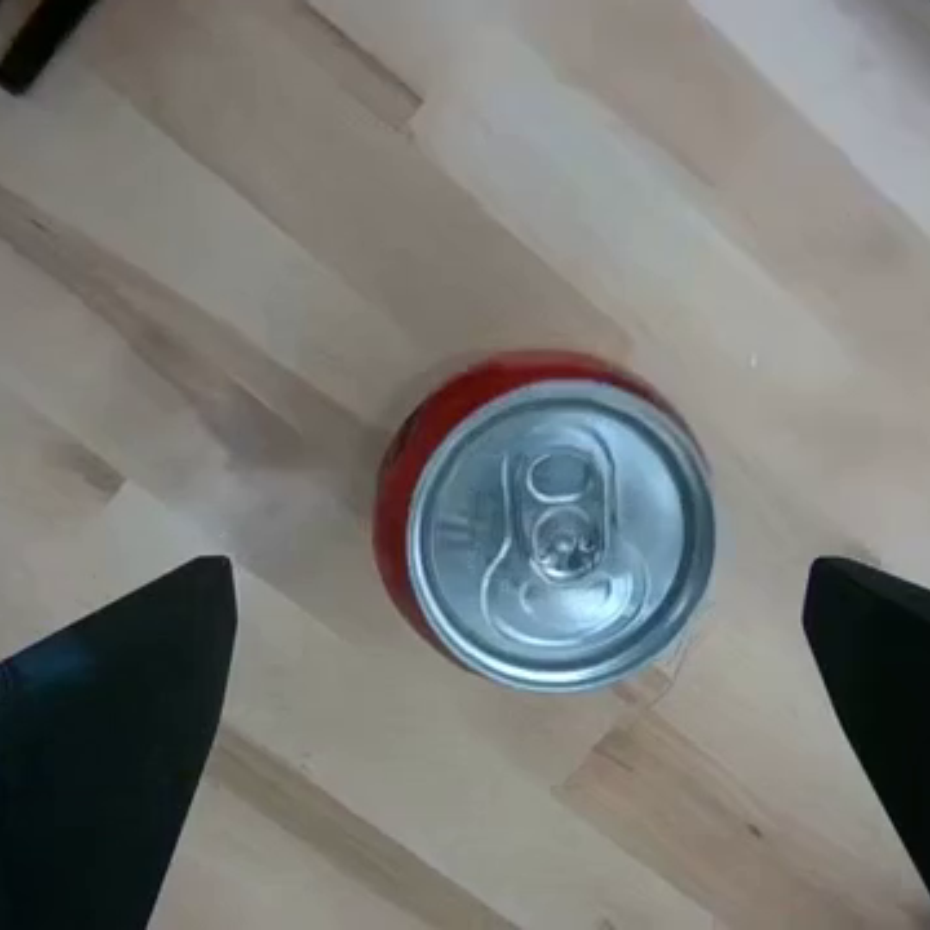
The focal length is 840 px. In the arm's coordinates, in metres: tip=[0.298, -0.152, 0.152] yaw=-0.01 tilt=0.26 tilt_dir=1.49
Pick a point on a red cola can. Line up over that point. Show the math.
Red cola can: pixel (546, 502)
Where the gripper would land: (520, 546)
Gap right in the image ≈ 0.004 m
Gap up in the image ≈ 0.007 m
Image right, in the arm's axes = (cos(yaw), sin(yaw)) = (cos(-0.01), sin(-0.01)) = (1.000, -0.010)
Image up, in the arm's axes = (-sin(yaw), cos(yaw)) = (0.010, 1.000)
Move = gap right × image right + gap up × image up = 0.004 × (1.000, -0.010) + 0.007 × (0.010, 1.000) = (0.004, 0.007) m
Goal = tip + move = (0.298, -0.152) + (0.004, 0.007) = (0.302, -0.145) m
Length of the move = √(0.004² + 0.007²) = 0.008 m
Lined up before moving (within 0.02 m)? 0.008 < 0.02, so yes
